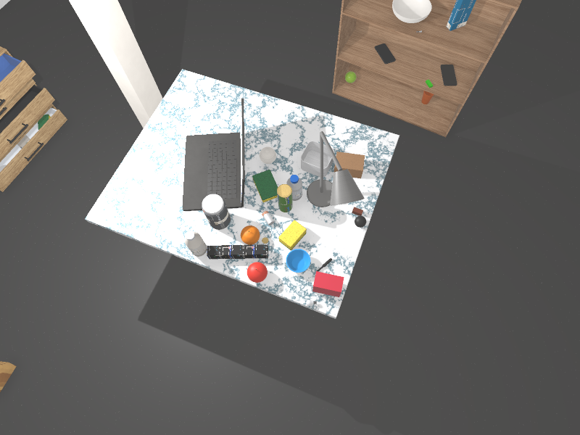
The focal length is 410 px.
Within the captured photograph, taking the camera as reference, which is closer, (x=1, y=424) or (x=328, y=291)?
(x=328, y=291)

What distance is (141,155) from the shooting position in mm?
1646

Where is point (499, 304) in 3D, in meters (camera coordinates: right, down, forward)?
(1.086, 0.452, 2.108)

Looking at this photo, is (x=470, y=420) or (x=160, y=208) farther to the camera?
(x=470, y=420)

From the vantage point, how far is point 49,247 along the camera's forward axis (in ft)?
7.514

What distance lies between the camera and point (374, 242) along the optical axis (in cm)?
226.1

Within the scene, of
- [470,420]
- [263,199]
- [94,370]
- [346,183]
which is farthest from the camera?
[94,370]

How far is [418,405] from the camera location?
192.7 cm

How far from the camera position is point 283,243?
4.805ft

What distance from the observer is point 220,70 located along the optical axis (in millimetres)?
2786

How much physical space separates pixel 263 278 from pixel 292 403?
0.883m

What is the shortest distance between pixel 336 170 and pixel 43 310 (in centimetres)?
173.1

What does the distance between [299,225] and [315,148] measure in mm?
346

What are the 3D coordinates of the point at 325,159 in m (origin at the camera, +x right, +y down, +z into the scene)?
(0.139, -0.229, 1.615)

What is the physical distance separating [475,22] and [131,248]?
7.158 ft

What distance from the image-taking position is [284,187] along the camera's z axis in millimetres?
1421

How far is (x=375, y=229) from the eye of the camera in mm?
2292

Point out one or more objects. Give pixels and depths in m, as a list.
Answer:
- sponge (292, 235): 1.449 m
- jar (216, 212): 1.377 m
- box (237, 251): 1.423 m
